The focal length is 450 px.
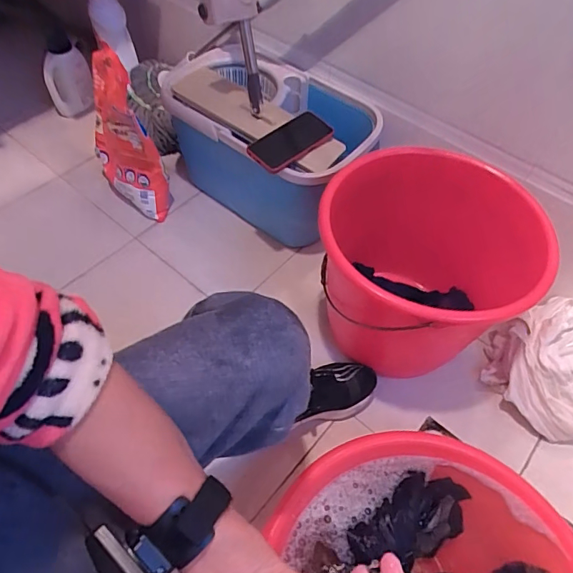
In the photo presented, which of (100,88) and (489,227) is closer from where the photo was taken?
(489,227)

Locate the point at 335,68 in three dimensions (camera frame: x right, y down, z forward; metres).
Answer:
(0.105, -0.465, 0.971)

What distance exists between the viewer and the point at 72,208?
1.169 metres

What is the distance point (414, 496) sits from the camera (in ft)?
2.155

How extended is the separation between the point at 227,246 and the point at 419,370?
1.646 feet

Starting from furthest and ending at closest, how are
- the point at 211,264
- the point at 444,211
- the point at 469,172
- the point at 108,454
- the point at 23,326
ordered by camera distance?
1. the point at 211,264
2. the point at 444,211
3. the point at 469,172
4. the point at 108,454
5. the point at 23,326

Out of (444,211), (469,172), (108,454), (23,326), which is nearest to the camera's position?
(23,326)

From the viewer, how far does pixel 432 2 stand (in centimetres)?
77.8

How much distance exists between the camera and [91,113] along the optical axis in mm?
1270

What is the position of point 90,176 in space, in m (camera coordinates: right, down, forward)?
(-0.484, -0.273, 1.121)

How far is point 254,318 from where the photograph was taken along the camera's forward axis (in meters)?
0.375

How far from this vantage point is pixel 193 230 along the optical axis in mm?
1091

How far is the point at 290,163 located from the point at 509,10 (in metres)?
0.442

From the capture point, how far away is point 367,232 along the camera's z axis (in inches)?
37.27

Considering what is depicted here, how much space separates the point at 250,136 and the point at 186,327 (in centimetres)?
57.7

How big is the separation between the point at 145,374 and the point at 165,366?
1.8 cm

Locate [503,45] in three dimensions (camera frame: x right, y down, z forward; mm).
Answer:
(387, -431, 811)

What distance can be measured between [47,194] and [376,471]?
105.1cm

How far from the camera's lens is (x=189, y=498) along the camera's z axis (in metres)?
0.311

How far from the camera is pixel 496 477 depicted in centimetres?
67.5

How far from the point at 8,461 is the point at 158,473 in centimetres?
14.5

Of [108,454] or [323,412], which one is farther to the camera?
[323,412]

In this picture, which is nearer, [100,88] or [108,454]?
[108,454]
